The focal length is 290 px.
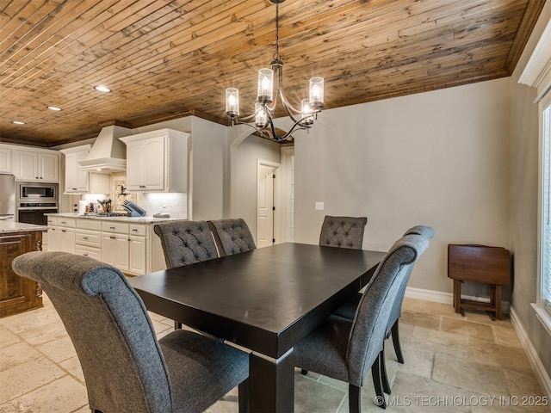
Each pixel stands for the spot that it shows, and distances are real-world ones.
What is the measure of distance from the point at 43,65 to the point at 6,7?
1.02 meters

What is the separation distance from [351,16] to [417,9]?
0.46m

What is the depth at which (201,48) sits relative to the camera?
8.69 feet

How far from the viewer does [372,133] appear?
3848mm

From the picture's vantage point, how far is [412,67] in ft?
9.75

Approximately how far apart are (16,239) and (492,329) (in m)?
4.82

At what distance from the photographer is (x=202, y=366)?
1234mm

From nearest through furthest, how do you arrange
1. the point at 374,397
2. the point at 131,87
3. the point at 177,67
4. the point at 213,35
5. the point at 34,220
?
the point at 374,397 < the point at 213,35 < the point at 177,67 < the point at 131,87 < the point at 34,220

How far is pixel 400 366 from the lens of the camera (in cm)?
212

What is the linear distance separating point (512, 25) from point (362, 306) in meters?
2.53

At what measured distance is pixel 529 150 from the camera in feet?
7.80

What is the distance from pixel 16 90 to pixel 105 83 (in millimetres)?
1296

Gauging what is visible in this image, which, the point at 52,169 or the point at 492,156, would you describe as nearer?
the point at 492,156

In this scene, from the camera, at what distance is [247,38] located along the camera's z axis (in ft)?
8.04

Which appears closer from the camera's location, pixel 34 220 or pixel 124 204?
pixel 124 204

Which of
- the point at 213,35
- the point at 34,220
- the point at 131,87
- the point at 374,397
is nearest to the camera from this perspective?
the point at 374,397

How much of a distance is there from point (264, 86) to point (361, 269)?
1394mm

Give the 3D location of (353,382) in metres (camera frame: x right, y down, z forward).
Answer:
(0.35, 0.80, 1.32)

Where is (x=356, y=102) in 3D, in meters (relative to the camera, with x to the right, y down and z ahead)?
(1.10, -1.40, 3.93)

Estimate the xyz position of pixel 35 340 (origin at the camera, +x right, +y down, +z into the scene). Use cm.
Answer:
(-205, 114, 248)

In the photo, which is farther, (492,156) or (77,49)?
(492,156)

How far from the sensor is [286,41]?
98.9 inches

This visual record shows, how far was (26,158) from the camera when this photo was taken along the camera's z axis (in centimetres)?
627
